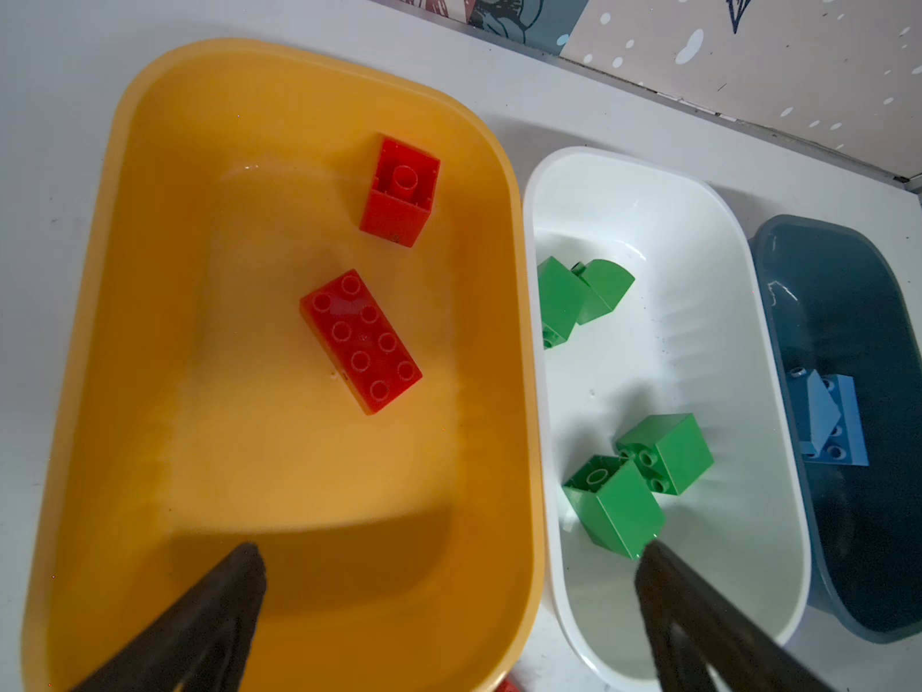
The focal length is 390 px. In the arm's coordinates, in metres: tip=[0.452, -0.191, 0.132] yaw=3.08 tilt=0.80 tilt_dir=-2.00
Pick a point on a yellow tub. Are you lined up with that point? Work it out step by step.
Yellow tub: at (217, 440)
Going straight down, the gripper lands at: (366, 504)
Offset right in the image ~ -0.071 m
Offset up in the image ~ 0.030 m
Image right, in the arm's axes = (cos(yaw), sin(yaw)) = (cos(3.08), sin(3.08)) = (-0.998, 0.062)
Image up, in the arm's axes = (-sin(yaw), cos(yaw)) = (-0.062, -0.998)
Move = offset right * image right + offset up * image up = -0.071 * (-0.998, 0.062) + 0.030 * (-0.062, -0.998) = (0.069, -0.034) m
Goal = tip + move = (0.452, -0.191) + (0.069, -0.034) = (0.521, -0.225) m
Length of the move = sqrt(0.069**2 + (-0.034)**2) = 0.077 m
Lined up (within 0.02 m)? 0.077 >= 0.02, so no
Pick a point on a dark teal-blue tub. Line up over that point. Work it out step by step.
Dark teal-blue tub: at (885, 517)
Going straight down, the gripper lands at: (366, 504)
Offset right in the image ~ 0.385 m
Offset up in the image ~ -0.024 m
Image right, in the arm's axes = (cos(yaw), sin(yaw)) = (cos(3.08), sin(3.08)) = (-0.998, 0.062)
Image up, in the arm's axes = (-sin(yaw), cos(yaw)) = (-0.062, -0.998)
Move = offset right * image right + offset up * image up = 0.385 * (-0.998, 0.062) + (-0.024) * (-0.062, -0.998) = (-0.383, 0.048) m
Goal = tip + move = (0.452, -0.191) + (-0.383, 0.048) = (0.069, -0.143) m
Length of the move = sqrt((-0.383)**2 + 0.048**2) = 0.386 m
Already lined up (within 0.02 m)? 0.386 >= 0.02, so no
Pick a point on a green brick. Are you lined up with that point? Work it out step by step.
Green brick: at (667, 448)
Going straight down, the gripper lands at: (366, 504)
Offset right in the image ~ 0.169 m
Offset up in the image ~ 0.024 m
Image right, in the arm's axes = (cos(yaw), sin(yaw)) = (cos(3.08), sin(3.08)) = (-0.998, 0.062)
Image up, in the arm's axes = (-sin(yaw), cos(yaw)) = (-0.062, -0.998)
Move = offset right * image right + offset up * image up = 0.169 * (-0.998, 0.062) + 0.024 * (-0.062, -0.998) = (-0.170, -0.013) m
Goal = tip + move = (0.452, -0.191) + (-0.170, -0.013) = (0.282, -0.204) m
Length of the move = sqrt((-0.170)**2 + (-0.013)**2) = 0.170 m
Lined up (within 0.02 m)? 0.170 >= 0.02, so no
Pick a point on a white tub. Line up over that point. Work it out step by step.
White tub: at (678, 354)
Going straight down, the gripper lands at: (366, 504)
Offset right in the image ~ 0.215 m
Offset up in the image ~ 0.085 m
Image right, in the arm's axes = (cos(yaw), sin(yaw)) = (cos(3.08), sin(3.08)) = (-0.998, 0.062)
Image up, in the arm's axes = (-sin(yaw), cos(yaw)) = (-0.062, -0.998)
Move = offset right * image right + offset up * image up = 0.215 * (-0.998, 0.062) + 0.085 * (-0.062, -0.998) = (-0.220, -0.072) m
Goal = tip + move = (0.452, -0.191) + (-0.220, -0.072) = (0.232, -0.263) m
Length of the move = sqrt((-0.220)**2 + (-0.072)**2) = 0.231 m
Already lined up (within 0.02 m)? 0.231 >= 0.02, so no
